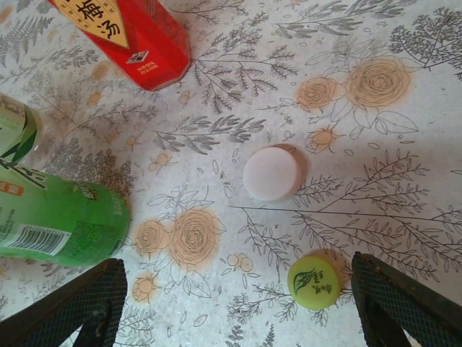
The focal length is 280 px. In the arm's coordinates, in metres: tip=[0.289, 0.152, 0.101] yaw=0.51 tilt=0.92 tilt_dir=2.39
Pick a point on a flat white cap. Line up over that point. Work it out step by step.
Flat white cap: pixel (271, 173)
Going straight down, the gripper lands at: (290, 278)
Gap right in the picture ≈ -0.007 m
Gap up in the picture ≈ 0.067 m
Picture right, in the arm's axes = (cos(yaw), sin(yaw)) = (cos(0.51), sin(0.51)) = (0.873, 0.488)
Picture up, in the arm's axes = (-sin(yaw), cos(yaw)) = (-0.488, 0.873)
Move = gap right × picture right + gap up × picture up = -0.007 × (0.873, 0.488) + 0.067 × (-0.488, 0.873) = (-0.039, 0.055) m
Goal = tip + move = (0.289, 0.152) + (-0.039, 0.055) = (0.250, 0.207) m
Distance to move = √((-0.039)² + 0.055²) = 0.067 m
Lined up to begin with (within 0.02 m)? 0.067 ≥ 0.02, so no
